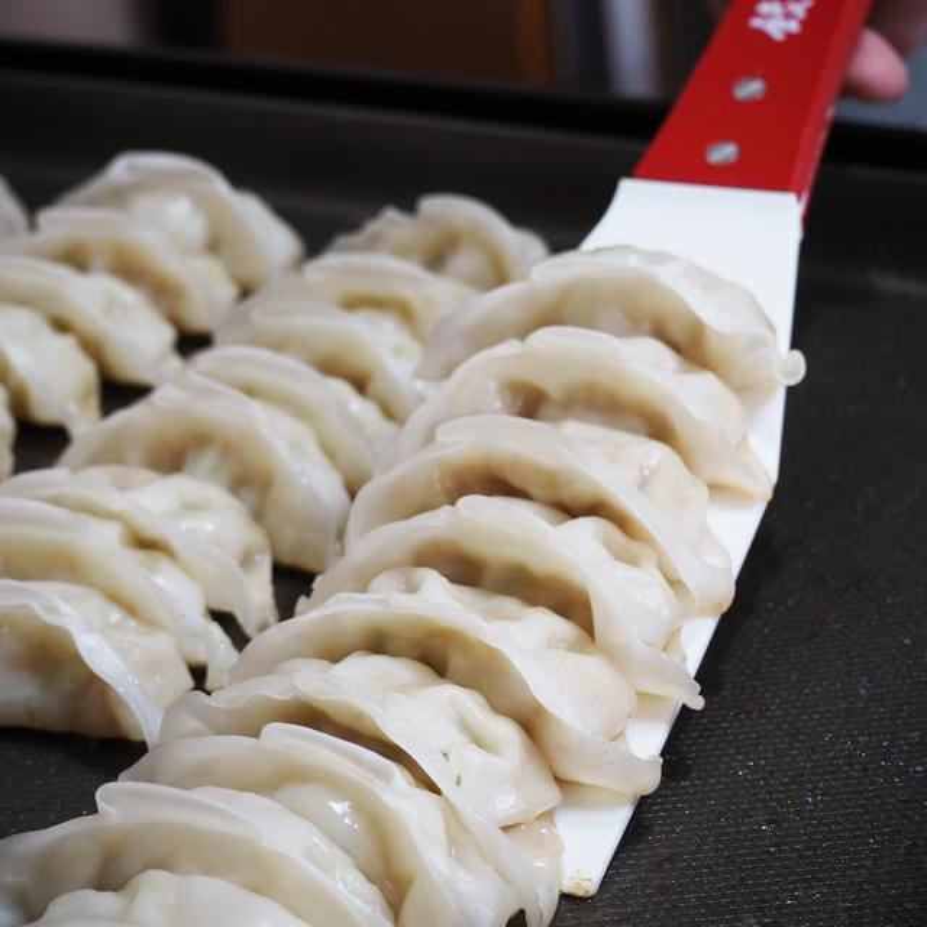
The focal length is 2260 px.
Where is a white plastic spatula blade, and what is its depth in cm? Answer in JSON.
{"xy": [769, 273], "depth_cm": 54.1}
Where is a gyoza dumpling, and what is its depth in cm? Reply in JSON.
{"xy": [485, 664], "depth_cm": 44.8}
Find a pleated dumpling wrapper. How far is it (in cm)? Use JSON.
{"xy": [627, 310], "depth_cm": 52.1}
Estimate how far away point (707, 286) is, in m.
0.519
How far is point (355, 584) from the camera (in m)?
0.475
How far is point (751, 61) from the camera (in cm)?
58.6
